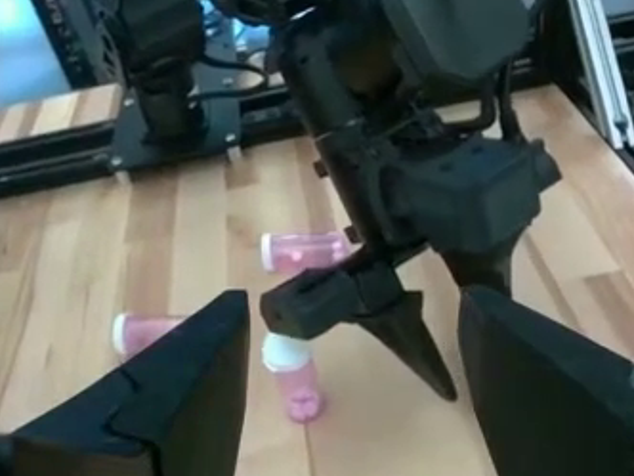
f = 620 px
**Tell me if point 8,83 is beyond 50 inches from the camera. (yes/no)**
Yes

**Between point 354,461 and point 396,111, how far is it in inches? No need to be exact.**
8 inches

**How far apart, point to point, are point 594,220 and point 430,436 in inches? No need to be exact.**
8 inches

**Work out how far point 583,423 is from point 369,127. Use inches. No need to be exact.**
10 inches

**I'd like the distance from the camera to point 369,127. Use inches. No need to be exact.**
12 inches

